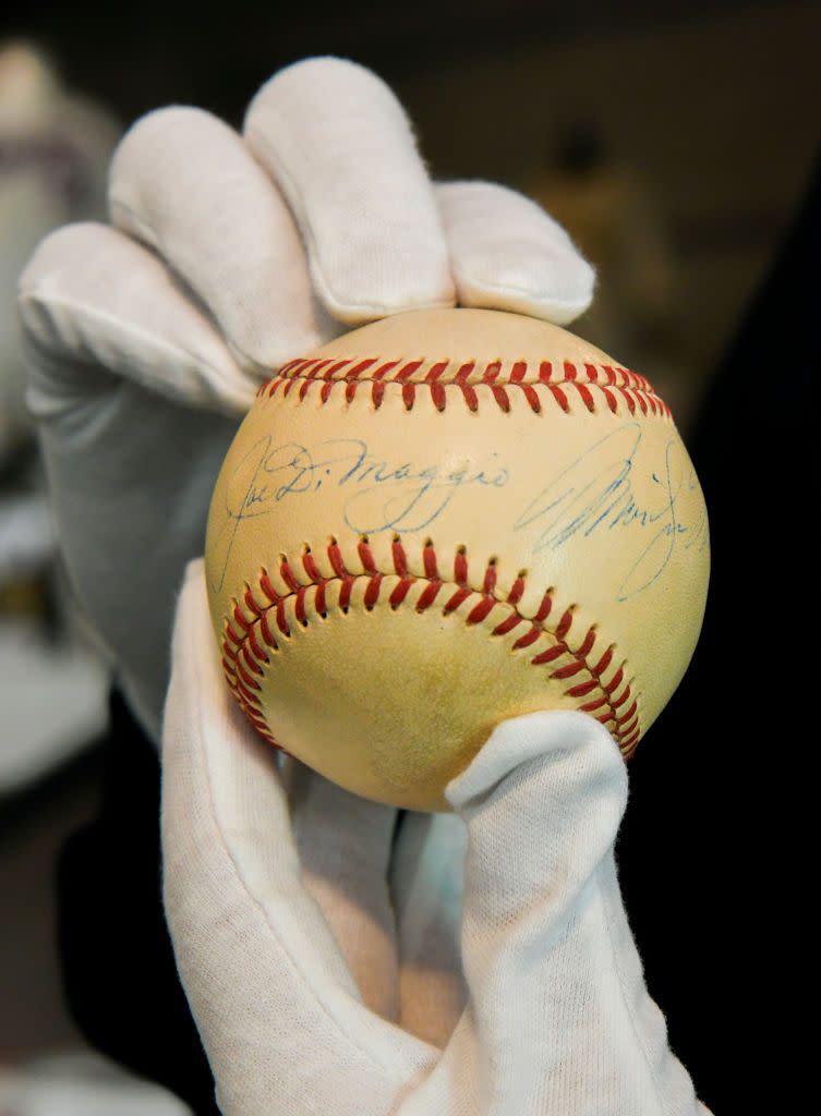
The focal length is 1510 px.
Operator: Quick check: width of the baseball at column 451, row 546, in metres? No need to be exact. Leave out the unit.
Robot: 0.07
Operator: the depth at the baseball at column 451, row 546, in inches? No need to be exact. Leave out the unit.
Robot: 8
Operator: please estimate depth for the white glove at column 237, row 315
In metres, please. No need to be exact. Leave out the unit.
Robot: 0.25
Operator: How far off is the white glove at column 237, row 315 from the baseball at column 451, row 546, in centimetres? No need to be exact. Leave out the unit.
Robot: 7
